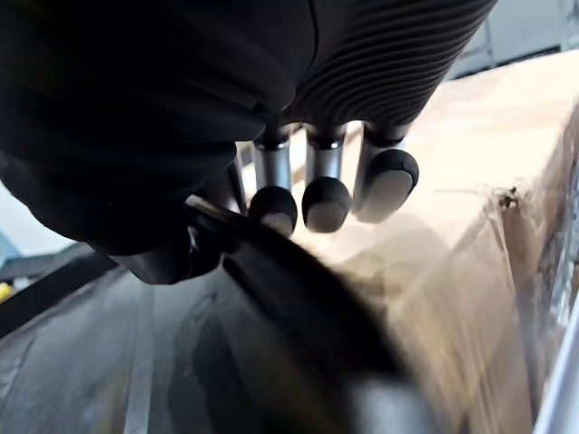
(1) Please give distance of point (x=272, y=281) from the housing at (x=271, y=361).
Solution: 1.1 inches
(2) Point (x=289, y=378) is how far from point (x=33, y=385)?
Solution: 7.1 inches
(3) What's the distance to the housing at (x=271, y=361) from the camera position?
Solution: 3.4 inches
